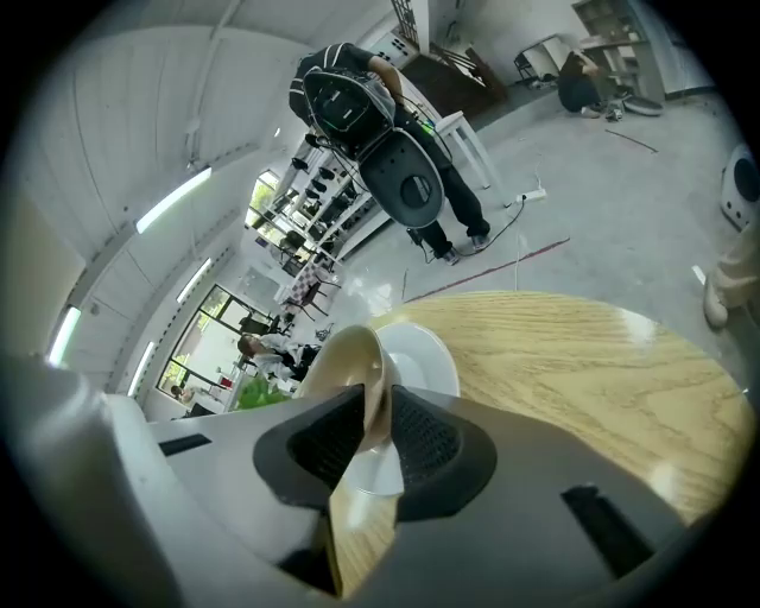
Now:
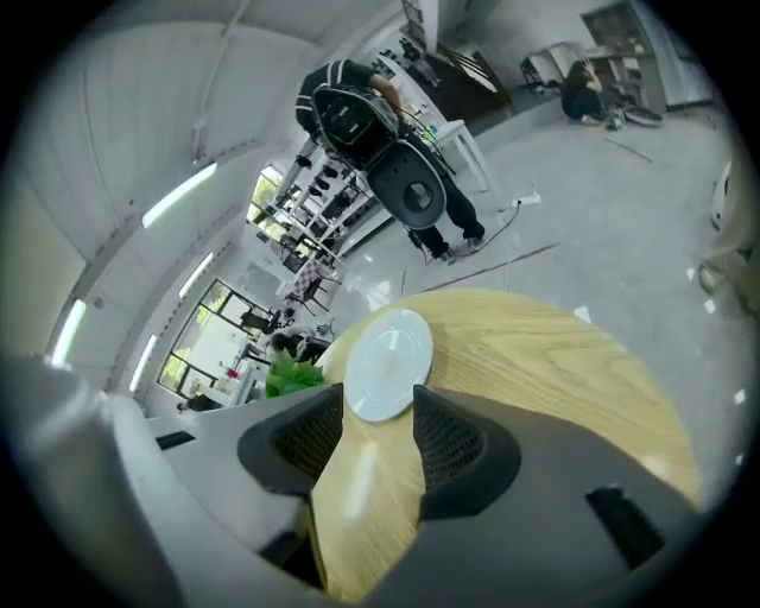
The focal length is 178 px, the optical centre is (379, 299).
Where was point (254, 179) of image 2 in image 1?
[251, 184]
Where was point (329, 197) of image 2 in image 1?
[327, 200]
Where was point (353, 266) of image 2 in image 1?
[352, 269]
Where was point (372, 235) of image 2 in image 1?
[371, 237]
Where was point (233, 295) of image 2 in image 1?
[232, 300]
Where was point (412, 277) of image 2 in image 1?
[414, 279]
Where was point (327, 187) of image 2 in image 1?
[324, 189]
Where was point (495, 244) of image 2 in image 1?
[501, 241]
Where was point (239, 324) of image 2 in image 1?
[238, 330]
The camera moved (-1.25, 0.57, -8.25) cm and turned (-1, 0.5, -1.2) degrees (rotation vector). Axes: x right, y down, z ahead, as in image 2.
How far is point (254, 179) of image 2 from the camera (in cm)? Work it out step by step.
Same point in image 1: (251, 184)
Lens distortion: too large to triangulate
Estimated depth ≈ 307.3 cm
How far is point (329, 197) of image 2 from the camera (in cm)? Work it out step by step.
Same point in image 1: (327, 200)
Lens distortion: too large to triangulate
Estimated depth ≈ 260.8 cm
